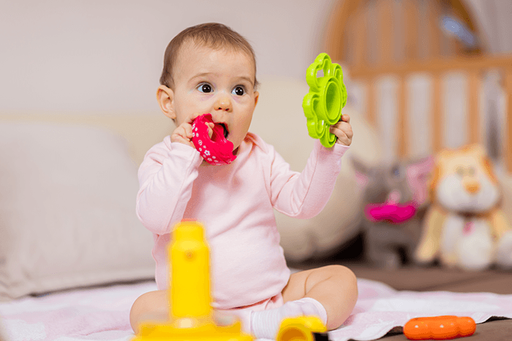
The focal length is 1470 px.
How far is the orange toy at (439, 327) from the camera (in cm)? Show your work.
Edge pixels: (403, 330), (476, 325)
Physical size ≈ 8.3 cm
Apparent size = √((476 - 403)² + (330 - 325)²) = 73 px
Depth = focal length × physical size / apparent size = 1470 × 8.3 / 73 = 167.1 cm
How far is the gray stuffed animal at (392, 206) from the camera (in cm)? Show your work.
Edge pixels: (396, 163), (395, 267)
Physical size ≈ 16.8 cm
Apparent size = √((396 - 395)² + (267 - 163)²) = 104 px
Depth = focal length × physical size / apparent size = 1470 × 16.8 / 104 = 237.5 cm
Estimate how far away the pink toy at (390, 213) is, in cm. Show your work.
Edge pixels: (364, 210), (415, 213)
Physical size ≈ 8.2 cm
Apparent size = √((415 - 364)² + (213 - 210)²) = 51 px
Depth = focal length × physical size / apparent size = 1470 × 8.2 / 51 = 236.4 cm
